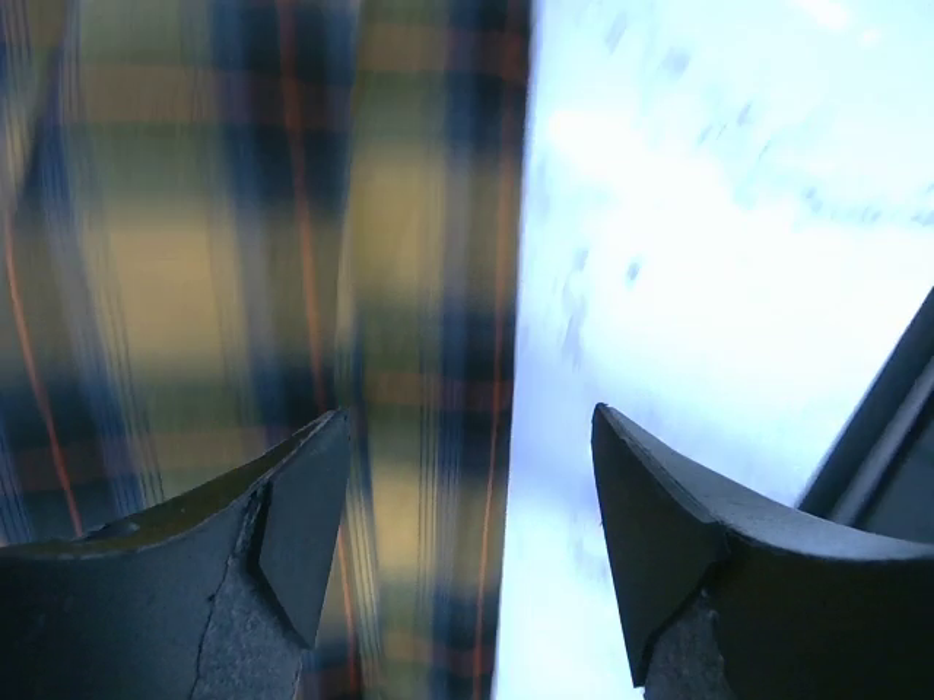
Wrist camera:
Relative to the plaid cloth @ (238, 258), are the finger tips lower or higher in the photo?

Lower.

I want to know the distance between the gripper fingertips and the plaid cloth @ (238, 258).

About 127 millimeters.

